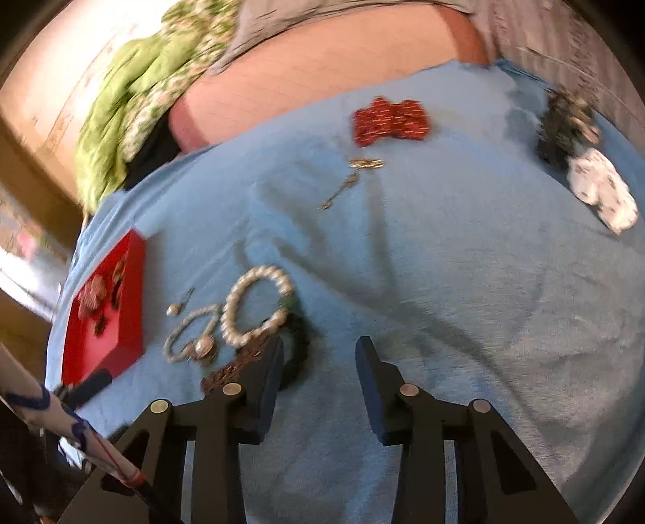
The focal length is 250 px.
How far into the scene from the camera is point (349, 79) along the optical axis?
1.288ft

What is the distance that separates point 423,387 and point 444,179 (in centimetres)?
16.9

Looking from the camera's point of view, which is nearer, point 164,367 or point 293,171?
point 164,367

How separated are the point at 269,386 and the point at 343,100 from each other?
1.489 feet

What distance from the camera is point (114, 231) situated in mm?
454

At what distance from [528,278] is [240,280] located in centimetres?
22.1

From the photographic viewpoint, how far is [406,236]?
0.172 metres

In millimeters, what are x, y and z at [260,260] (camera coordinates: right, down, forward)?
(-51, -16, 214)

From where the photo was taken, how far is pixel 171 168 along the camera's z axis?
49.2 centimetres

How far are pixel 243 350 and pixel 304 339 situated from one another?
4.5 cm

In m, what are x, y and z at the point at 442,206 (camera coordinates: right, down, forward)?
(0.098, -0.057, 0.171)

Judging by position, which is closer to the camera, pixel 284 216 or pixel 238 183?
pixel 284 216

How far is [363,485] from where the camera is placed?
96 mm

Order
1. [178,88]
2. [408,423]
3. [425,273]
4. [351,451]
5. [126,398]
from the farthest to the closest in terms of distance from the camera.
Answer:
[178,88] → [126,398] → [425,273] → [351,451] → [408,423]

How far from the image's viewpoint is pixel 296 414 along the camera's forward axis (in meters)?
0.134

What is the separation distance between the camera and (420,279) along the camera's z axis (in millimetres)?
151

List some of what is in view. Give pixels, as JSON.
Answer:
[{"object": "pearl bracelet", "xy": [253, 306]}]

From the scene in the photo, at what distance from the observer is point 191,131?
1.563ft
